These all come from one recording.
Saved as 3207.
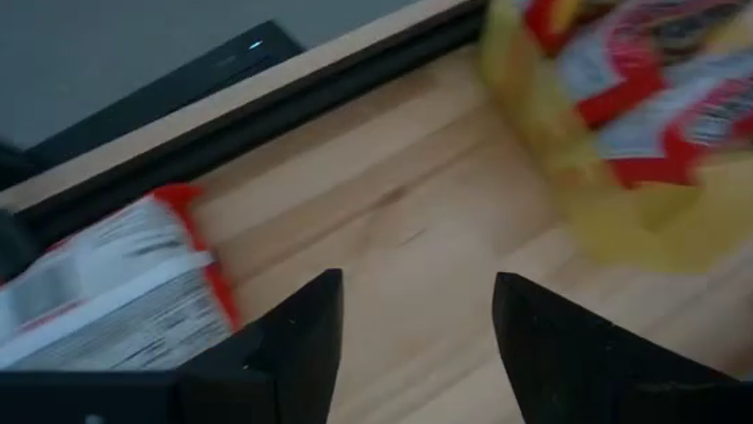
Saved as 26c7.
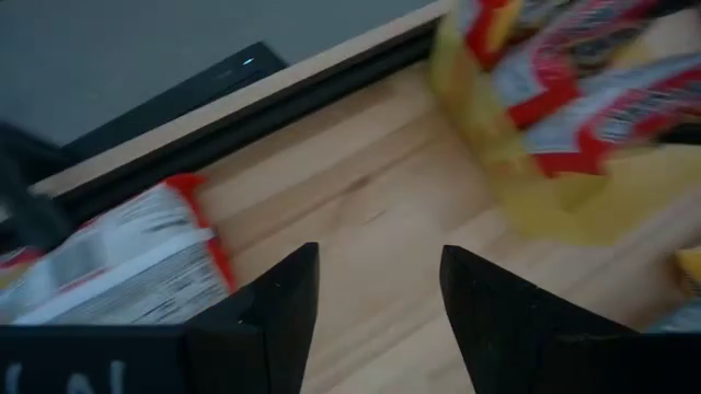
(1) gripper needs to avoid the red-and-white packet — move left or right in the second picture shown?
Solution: Left
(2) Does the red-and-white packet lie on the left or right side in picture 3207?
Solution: Right
